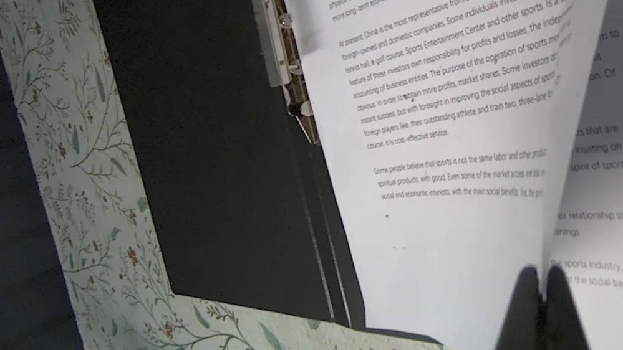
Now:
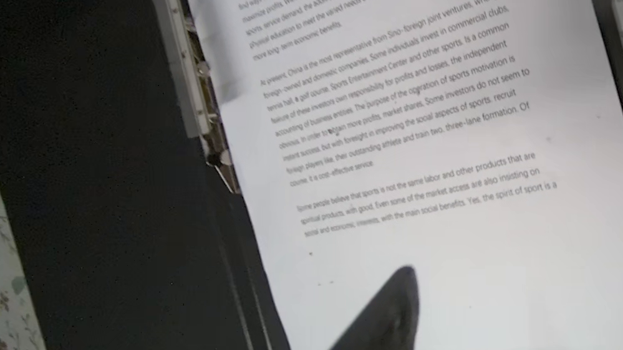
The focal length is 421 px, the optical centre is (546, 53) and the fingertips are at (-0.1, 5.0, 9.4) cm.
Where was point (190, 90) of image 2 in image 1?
[273, 39]
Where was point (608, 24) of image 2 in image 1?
out of view
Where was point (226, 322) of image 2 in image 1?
[306, 263]
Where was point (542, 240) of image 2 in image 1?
out of view
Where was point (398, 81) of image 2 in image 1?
[475, 48]
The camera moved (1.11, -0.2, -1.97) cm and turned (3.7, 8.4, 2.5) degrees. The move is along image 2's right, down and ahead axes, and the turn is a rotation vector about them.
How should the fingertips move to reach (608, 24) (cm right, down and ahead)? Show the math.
In image 1: out of view, so can't triangulate
Estimated depth ~ 16.1 cm
Right of the camera = (x - centre x) * depth / focal length = (608 - 546) * 16.1 / 421 = 2.4 cm
Down from the camera = (y - centre y) * depth / focal length = (24 - 53) * 16.1 / 421 = -1.1 cm
From the fingertips = (right, down, depth) - fingertips = (2.4, -1.1, 16.1) - (-0.1, 5.0, 9.4) = (2.5, -6.1, 6.7) cm
Would the fingertips close on that exact spot? no
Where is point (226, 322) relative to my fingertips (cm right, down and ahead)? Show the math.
In image 1: (306, 263)
Lens distortion: small, but non-square pixels can throw off triangulation
Estimated depth ~ 25.2 cm
Right of the camera ~ -19.2 cm
Down from the camera ~ 15.2 cm
From the fingertips = (right, down, depth) - fingertips = (-19.2, 15.2, 25.2) - (-0.1, 5.0, 9.4) = (-19.1, 10.2, 15.8) cm
Would the fingertips close on that exact spot? no
